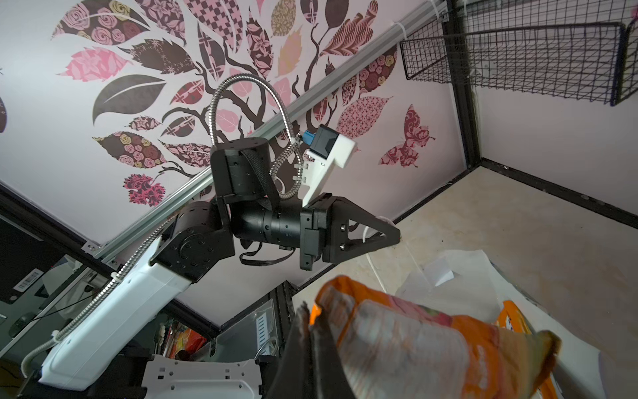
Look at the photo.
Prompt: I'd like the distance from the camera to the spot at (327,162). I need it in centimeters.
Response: 25.1 cm.

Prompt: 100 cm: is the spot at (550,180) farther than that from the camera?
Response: No.

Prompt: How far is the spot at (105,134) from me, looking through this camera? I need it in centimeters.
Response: 47.2 cm.

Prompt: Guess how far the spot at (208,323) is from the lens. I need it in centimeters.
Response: 74.8 cm.

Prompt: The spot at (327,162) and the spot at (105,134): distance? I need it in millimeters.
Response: 508 mm.

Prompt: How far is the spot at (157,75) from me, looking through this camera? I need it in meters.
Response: 0.453 m.

